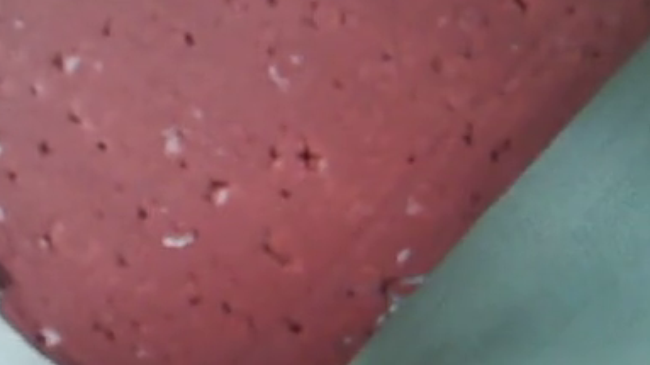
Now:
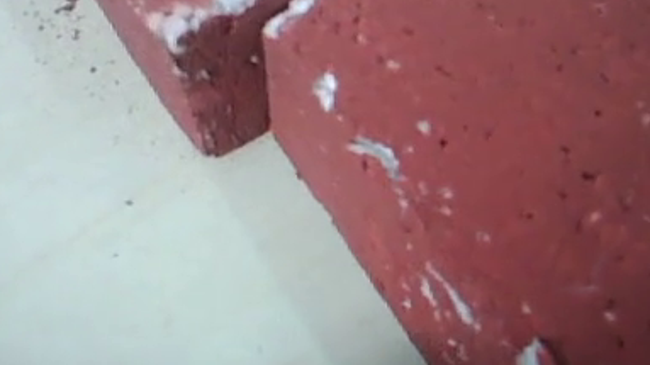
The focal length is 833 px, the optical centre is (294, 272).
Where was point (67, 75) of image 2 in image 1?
out of view
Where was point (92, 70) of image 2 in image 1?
out of view
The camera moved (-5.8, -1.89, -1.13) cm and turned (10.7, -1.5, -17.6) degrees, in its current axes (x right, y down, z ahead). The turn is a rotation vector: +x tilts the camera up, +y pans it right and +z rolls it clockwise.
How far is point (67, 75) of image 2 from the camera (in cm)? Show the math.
Same point in image 1: out of view, so can't triangulate
Depth by eye ≈ 18.5 cm
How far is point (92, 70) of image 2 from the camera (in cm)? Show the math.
Same point in image 1: out of view, so can't triangulate
Depth by eye ≈ 18.6 cm
